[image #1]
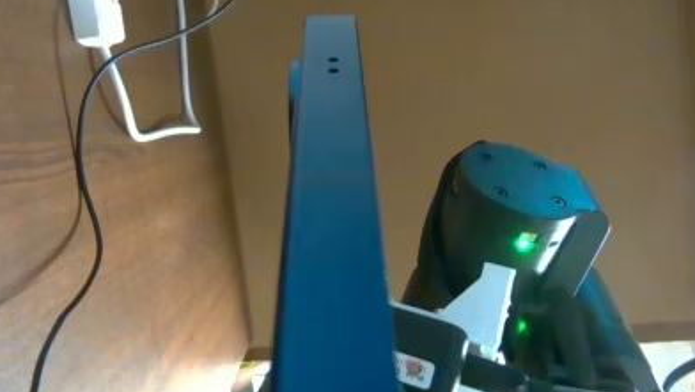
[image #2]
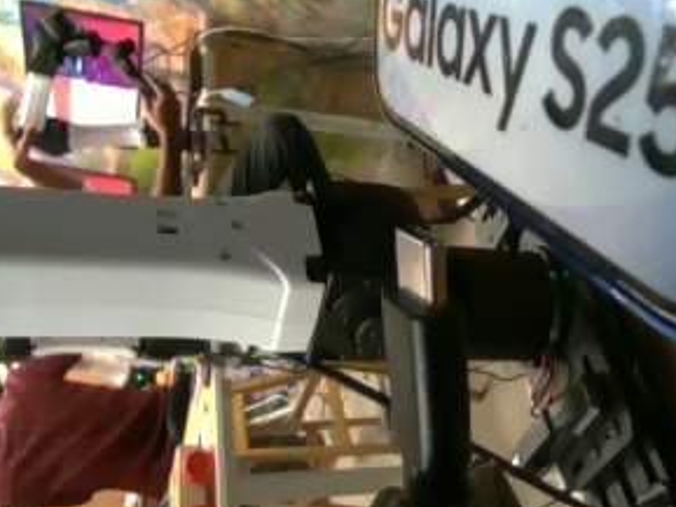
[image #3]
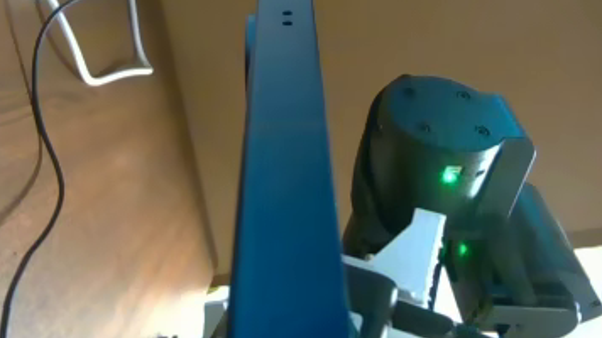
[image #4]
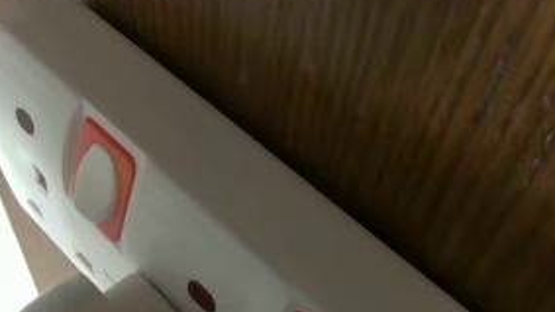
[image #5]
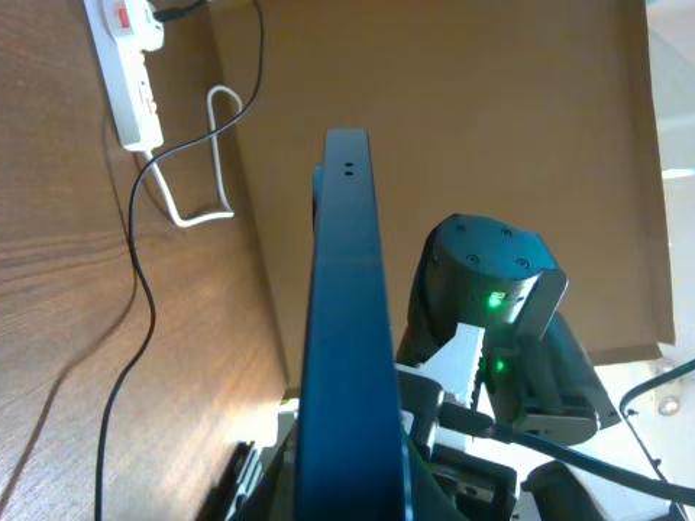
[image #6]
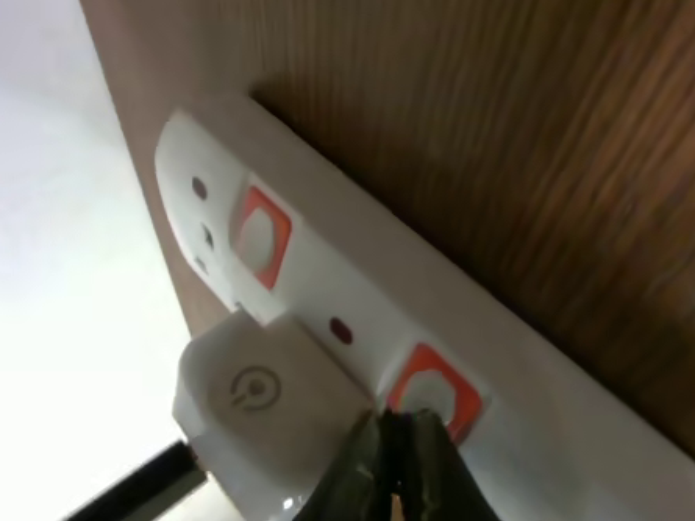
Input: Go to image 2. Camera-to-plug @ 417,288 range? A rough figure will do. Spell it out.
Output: three inches
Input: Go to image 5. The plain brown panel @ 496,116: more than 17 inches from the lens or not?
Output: yes
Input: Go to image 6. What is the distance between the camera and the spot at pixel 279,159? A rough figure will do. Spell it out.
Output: five inches
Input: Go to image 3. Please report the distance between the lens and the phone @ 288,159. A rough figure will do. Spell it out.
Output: four inches
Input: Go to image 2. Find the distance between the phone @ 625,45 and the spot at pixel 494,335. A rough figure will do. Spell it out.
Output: fourteen inches
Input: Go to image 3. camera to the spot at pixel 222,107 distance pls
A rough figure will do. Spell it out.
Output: thirty-seven inches
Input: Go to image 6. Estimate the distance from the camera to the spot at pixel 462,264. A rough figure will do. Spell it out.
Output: four inches
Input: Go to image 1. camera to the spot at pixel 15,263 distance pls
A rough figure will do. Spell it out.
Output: fifteen inches
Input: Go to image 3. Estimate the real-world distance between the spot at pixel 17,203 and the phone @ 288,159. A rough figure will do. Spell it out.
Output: sixteen inches
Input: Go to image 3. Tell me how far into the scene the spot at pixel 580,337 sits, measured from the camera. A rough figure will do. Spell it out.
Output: fourteen inches
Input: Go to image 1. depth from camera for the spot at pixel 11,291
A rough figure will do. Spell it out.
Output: fifteen inches
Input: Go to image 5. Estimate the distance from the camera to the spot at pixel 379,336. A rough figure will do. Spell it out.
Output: three inches
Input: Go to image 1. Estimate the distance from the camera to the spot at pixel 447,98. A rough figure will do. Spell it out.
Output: thirty-five inches
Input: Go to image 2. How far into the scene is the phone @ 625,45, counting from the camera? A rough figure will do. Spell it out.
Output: two inches
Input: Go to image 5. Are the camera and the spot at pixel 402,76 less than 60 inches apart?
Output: yes
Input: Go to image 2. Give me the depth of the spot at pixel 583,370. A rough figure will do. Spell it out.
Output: fifteen inches
